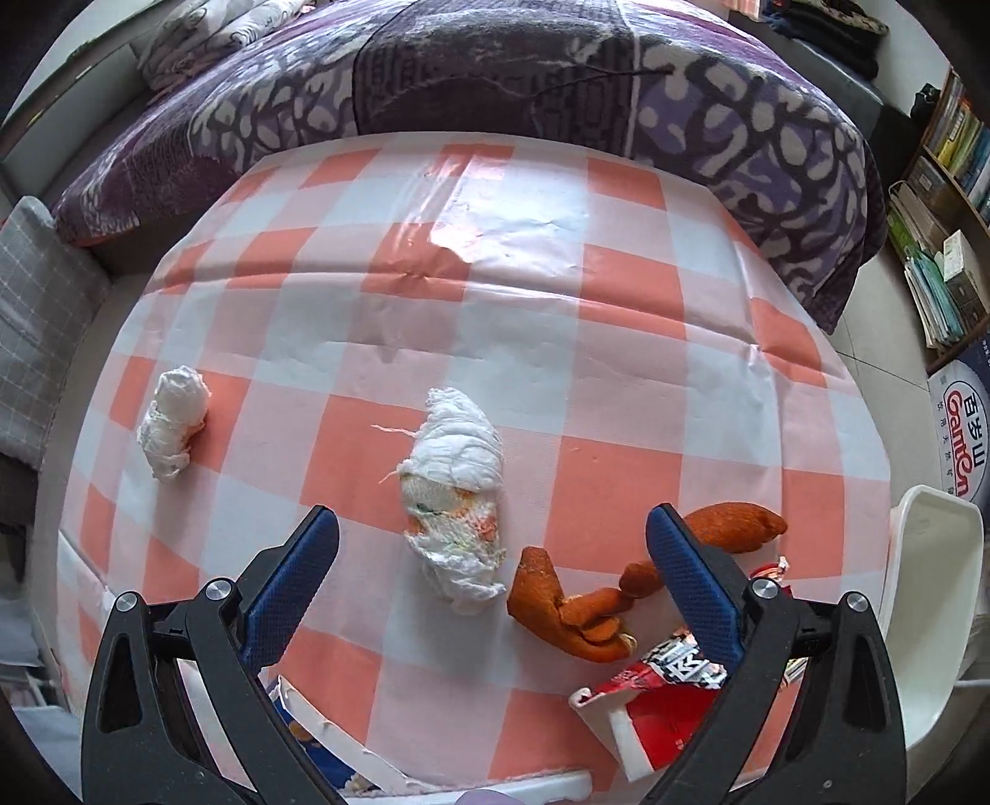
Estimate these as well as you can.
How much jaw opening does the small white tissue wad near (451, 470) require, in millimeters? 34 millimeters
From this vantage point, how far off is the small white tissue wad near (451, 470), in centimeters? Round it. 13 centimeters
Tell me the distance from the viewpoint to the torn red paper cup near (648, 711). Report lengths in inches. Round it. 4 inches
